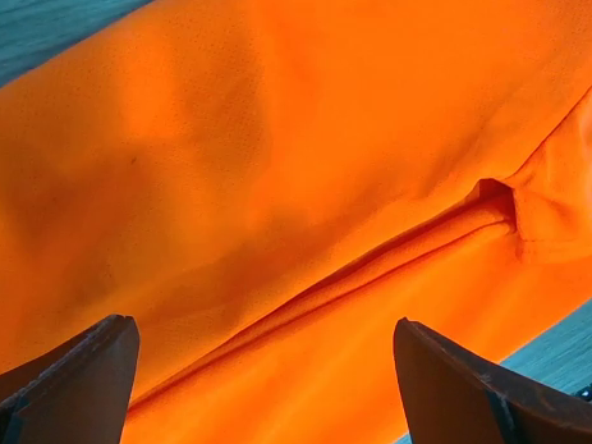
fingertip distance (the orange t-shirt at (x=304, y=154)) ... 6.5 centimetres
